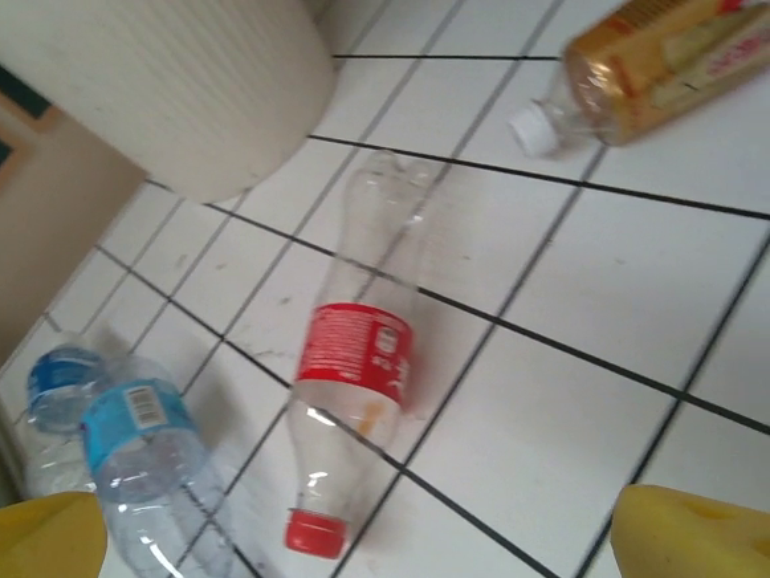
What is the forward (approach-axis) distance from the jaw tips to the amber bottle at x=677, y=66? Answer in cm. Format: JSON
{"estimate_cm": 22.5}
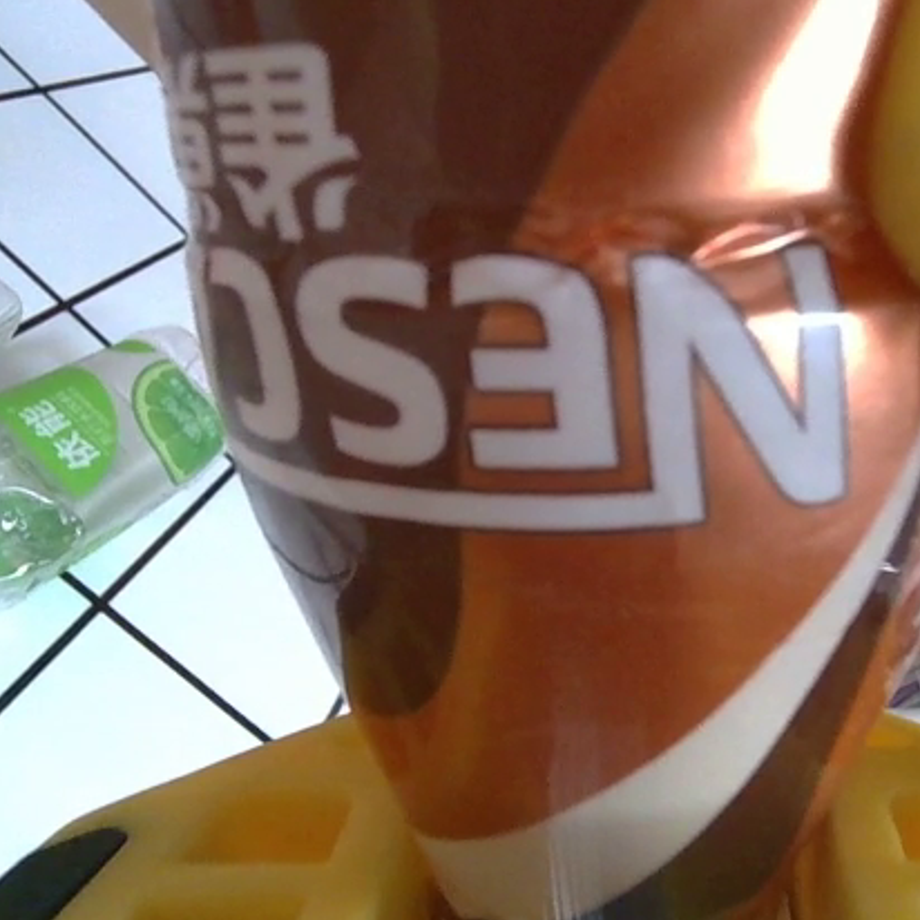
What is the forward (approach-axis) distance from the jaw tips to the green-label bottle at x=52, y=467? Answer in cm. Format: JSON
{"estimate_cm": 16.9}
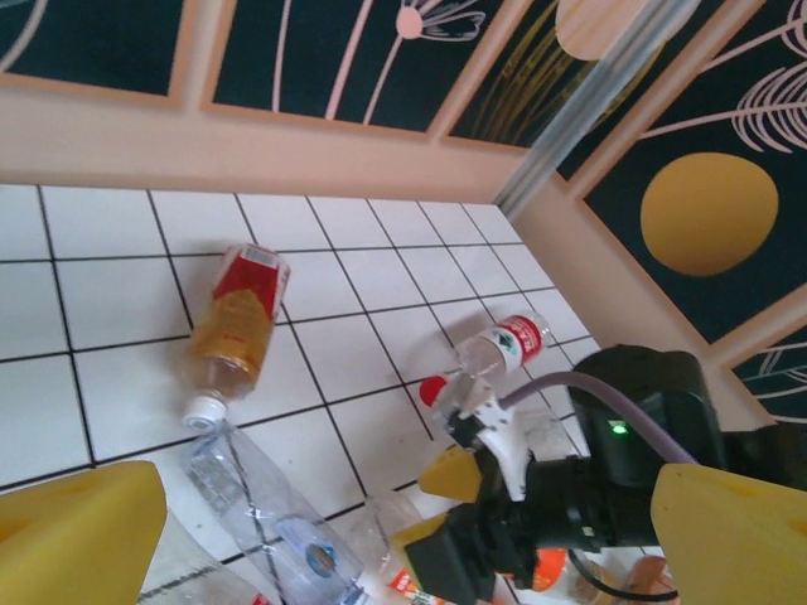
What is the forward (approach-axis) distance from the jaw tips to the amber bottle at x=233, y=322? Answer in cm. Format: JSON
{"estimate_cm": 30.2}
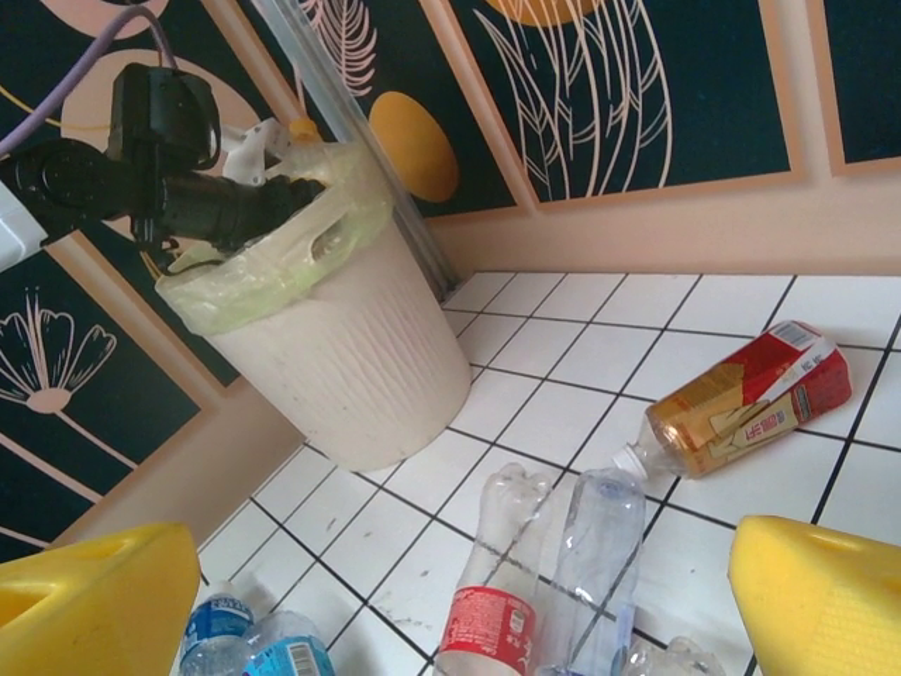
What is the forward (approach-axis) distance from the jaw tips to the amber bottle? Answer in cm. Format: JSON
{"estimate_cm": 28.0}
